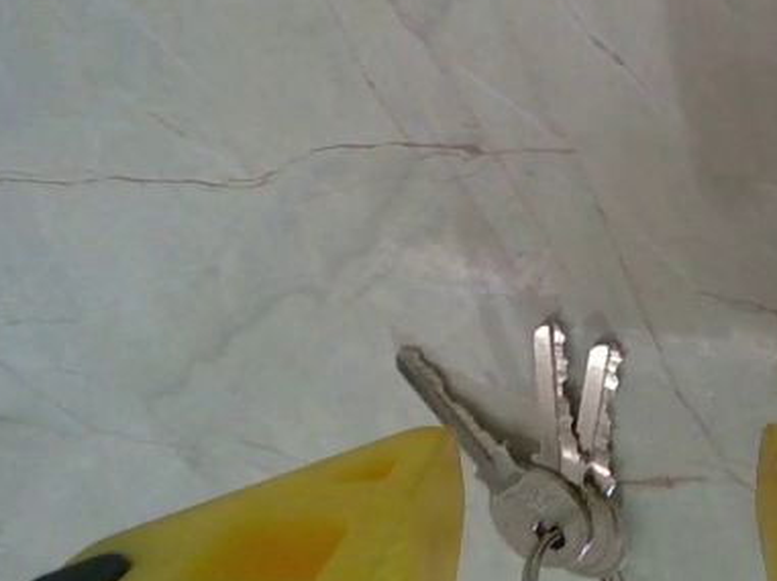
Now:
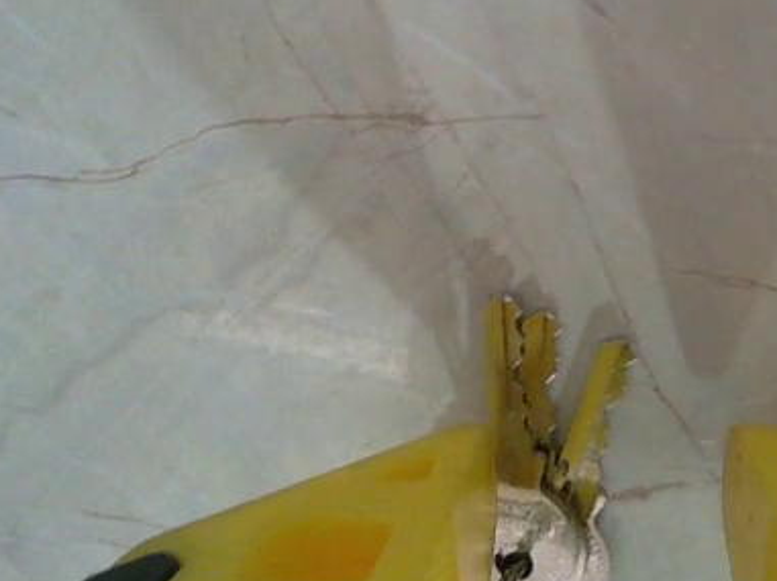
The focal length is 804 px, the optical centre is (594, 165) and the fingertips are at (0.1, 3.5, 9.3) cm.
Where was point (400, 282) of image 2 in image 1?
[464, 284]
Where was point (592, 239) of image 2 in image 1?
[618, 259]
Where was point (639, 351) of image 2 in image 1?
[662, 360]
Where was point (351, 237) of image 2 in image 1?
[425, 243]
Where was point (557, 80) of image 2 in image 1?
[584, 120]
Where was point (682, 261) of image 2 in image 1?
[696, 284]
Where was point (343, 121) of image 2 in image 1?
[415, 148]
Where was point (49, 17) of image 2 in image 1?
[202, 60]
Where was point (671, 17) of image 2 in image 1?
[682, 67]
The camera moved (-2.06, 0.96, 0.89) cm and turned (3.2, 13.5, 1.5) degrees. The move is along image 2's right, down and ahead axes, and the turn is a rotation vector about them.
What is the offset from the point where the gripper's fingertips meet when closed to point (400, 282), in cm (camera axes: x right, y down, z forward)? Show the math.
In image 1: (464, 284)
Lens distortion: small
With the camera's turn undone = (464, 284) rotated by (-3.2, -13.5, -1.5) degrees = (260, 347)
Disparity in x = 260 - 400 = -140 px
Pixels from centre = 260 - 594 = -334 px
Depth = (focal length × move right - pixels from centre × move ahead) / disparity = (804 × (-2.06) - (-334) × 0.89) / (-140) = (-1656.24 - (-297.26)) / (-140) = -1358.98 / (-140) = 9.7 cm
Right of the camera = (x - centre x) × depth / focal length = (400 - 594) × 9.7 / 804 = -2.3 cm
Down from the camera = (y - centre y) × depth / focal length = (282 - 165) × 9.7 / 804 = 1.4 cm
Offset = (right, down, depth) - fingertips = (-2.3, 1.4, 9.7) - (0.1, 3.5, 9.3) = (-2.4, -2.1, 0.4) cm
Between the fingers? maybe
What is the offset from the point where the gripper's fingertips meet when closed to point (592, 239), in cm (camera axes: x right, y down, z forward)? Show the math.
In image 1: (618, 259)
Lens distortion: small
With the camera's turn undone = (618, 259) rotated by (-3.2, -13.5, -1.5) degrees = (429, 309)
Disparity in x = 429 - 592 = -163 px
Pixels from centre = 429 - 594 = -165 px
Depth = (focal length × move right - pixels from centre × move ahead) / disparity = (804 × (-2.06) - (-165) × 0.89) / (-163) = (-1656.24 - (-146.85)) / (-163) = -1509.39 / (-163) = 9.3 cm
Right of the camera = (x - centre x) × depth / focal length = (592 - 594) × 9.3 / 804 = 0.0 cm
Down from the camera = (y - centre y) × depth / focal length = (239 - 165) × 9.3 / 804 = 0.9 cm
Offset = (right, down, depth) - fingertips = (0.0, 0.9, 9.3) - (0.1, 3.5, 9.3) = (-0.1, -2.6, 0.0) cm
Between the fingers? no
